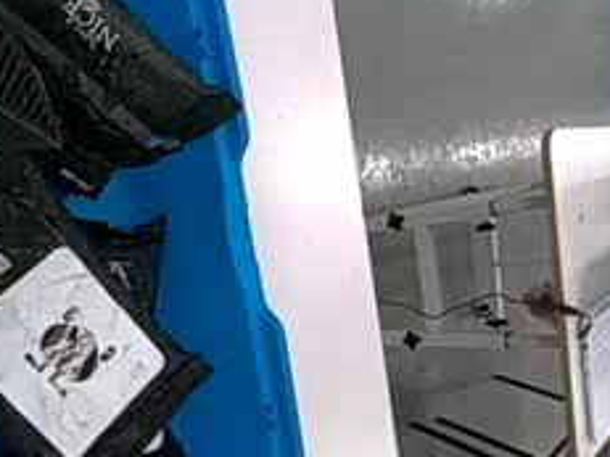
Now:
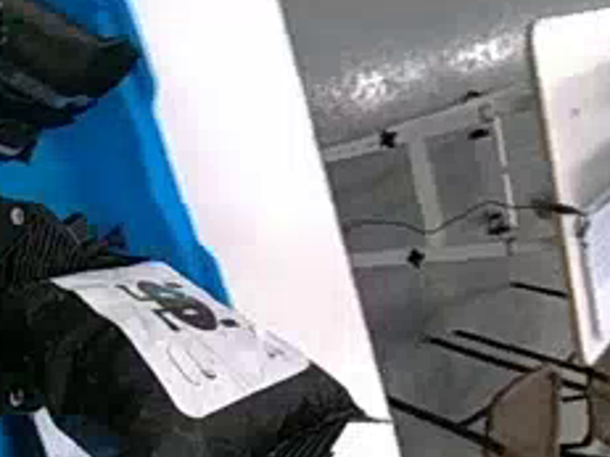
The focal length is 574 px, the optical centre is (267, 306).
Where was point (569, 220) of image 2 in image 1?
[571, 321]
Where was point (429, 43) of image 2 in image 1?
[433, 137]
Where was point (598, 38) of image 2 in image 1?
[604, 152]
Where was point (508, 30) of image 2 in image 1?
[506, 134]
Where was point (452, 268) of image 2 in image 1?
[442, 354]
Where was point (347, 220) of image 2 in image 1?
hidden
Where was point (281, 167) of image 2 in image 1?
[329, 236]
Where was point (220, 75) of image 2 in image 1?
[284, 139]
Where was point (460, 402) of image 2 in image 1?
out of view
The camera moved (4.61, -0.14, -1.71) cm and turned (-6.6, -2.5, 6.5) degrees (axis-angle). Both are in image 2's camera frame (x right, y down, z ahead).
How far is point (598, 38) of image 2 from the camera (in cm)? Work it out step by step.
In image 1: (604, 152)
Lens distortion: small
Corrected for the turn = (604, 152) rotated by (6.6, 2.5, -6.5) degrees = (629, 31)
Disparity in x = 629 - 598 = 31 px
Pixels from centre = 629 - 267 = 362 px
Depth = (focal length * move right - pixels from centre * move ahead) / disparity = (574 * 4.61 - 362 * (-1.71)) / 31 = (2646.14 - (-619.02)) / 31 = 3265.16 / 31 = 105.3 cm
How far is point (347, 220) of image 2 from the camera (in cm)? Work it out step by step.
In image 1: hidden, so can't triangulate
Depth ≈ 167.3 cm
